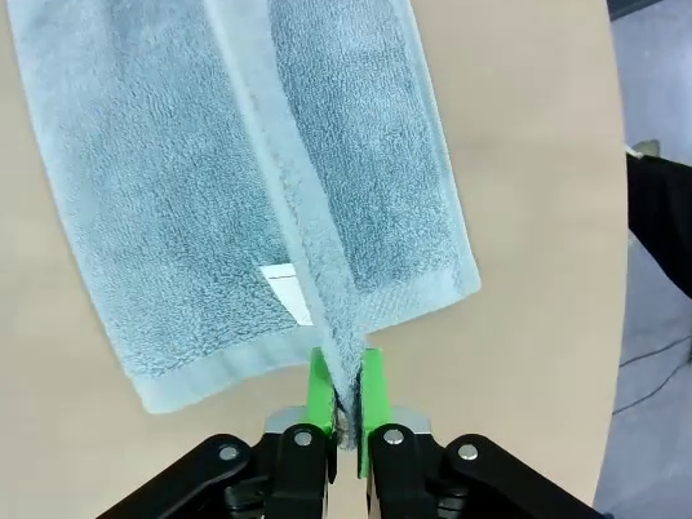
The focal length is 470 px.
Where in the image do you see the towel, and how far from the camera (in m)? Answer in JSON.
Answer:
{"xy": [238, 163], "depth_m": 0.186}

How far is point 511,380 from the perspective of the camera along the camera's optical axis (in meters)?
0.24

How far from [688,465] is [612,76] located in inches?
87.21

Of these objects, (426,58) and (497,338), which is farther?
(497,338)

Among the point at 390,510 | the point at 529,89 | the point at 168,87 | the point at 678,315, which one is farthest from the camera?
the point at 678,315

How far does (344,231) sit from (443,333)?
7.1 cm

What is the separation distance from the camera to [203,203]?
189mm

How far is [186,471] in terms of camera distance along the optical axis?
0.09 meters

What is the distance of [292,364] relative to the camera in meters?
0.21

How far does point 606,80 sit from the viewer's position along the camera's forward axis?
7.77 inches

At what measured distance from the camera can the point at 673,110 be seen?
3.532 feet

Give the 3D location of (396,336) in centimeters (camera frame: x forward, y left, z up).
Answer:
(21.8, -2.4, -3.6)

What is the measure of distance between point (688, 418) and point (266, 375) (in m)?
1.99

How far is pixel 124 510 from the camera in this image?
7.4cm

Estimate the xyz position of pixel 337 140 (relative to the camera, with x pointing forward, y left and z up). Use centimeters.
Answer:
(18.9, 0.3, 4.9)

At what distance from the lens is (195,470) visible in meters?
0.09

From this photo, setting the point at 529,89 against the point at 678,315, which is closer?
the point at 529,89

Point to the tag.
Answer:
(287,292)

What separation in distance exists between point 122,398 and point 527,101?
0.24 m
